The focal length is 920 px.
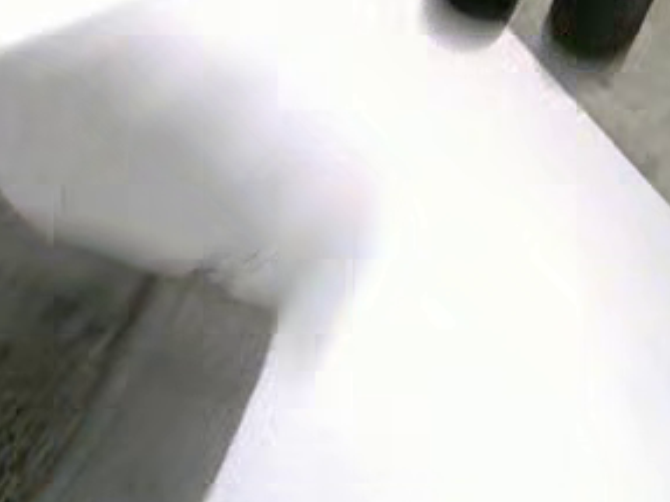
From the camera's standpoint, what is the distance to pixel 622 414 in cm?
36.1

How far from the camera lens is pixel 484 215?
0.377 meters

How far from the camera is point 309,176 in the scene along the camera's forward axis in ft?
1.021

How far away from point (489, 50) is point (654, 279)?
141mm

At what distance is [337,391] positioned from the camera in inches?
10.16

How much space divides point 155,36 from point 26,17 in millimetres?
48

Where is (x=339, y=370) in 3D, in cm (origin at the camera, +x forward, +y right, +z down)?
(26.4, 0.1, 3.3)

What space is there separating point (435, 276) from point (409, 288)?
0.018m

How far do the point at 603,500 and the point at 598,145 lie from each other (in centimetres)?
24.6

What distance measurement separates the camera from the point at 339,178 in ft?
1.057

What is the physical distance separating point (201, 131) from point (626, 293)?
0.232 metres

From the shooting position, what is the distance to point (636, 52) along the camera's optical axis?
506mm

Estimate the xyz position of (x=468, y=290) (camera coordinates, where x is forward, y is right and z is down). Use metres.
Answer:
(0.336, 0.047, 0.013)

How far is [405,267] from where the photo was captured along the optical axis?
1.043 ft

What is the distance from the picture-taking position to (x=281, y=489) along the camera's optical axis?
22.5 centimetres

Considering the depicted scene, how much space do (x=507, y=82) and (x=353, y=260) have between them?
0.213 metres

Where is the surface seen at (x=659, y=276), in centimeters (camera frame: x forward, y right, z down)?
(46.7, 15.8, 1.1)

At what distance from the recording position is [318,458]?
9.40 inches
